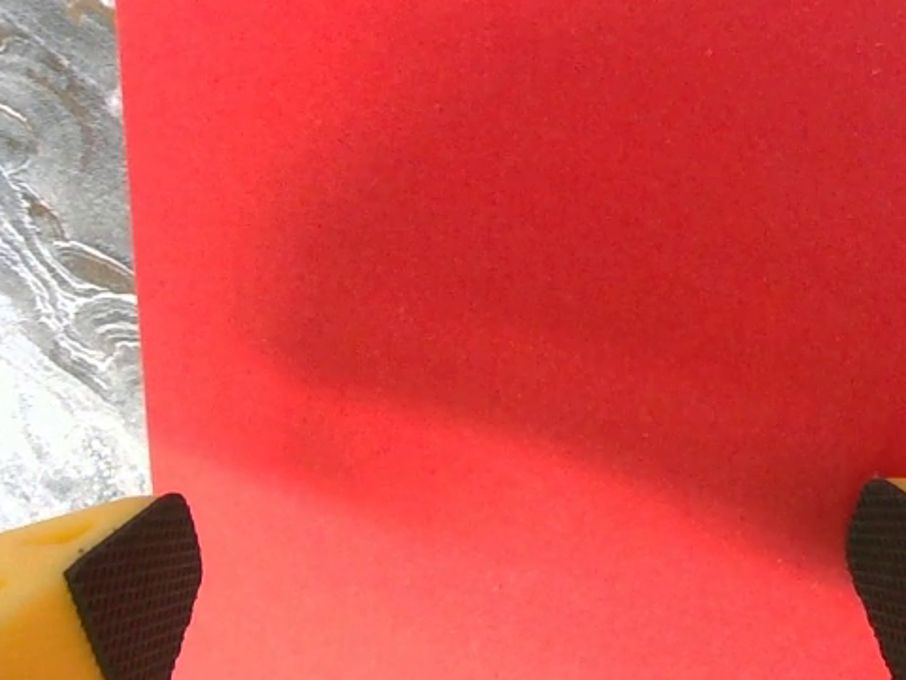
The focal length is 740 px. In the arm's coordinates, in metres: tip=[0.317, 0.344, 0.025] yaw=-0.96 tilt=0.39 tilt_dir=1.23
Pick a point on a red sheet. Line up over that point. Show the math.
Red sheet: pixel (616, 194)
Going straight down, the gripper lands at: (540, 489)
Gap right in the picture ~ 0.011 m
Gap up in the picture ~ 0.041 m
Picture right, in the arm's axes = (cos(yaw), sin(yaw)) = (cos(-0.96), sin(-0.96)) = (0.574, -0.819)
Picture up, in the arm's axes = (-sin(yaw), cos(yaw)) = (0.819, 0.574)
Move = gap right * picture right + gap up * picture up = 0.011 * (0.574, -0.819) + 0.041 * (0.819, 0.574) = (0.040, 0.015) m
New position = tip + move = (0.317, 0.344) + (0.040, 0.015) = (0.357, 0.359) m
Length of the move = sqrt(0.040**2 + 0.015**2) = 0.043 m
Lined up before moving (within 0.02 m)? 0.043 >= 0.02, so no
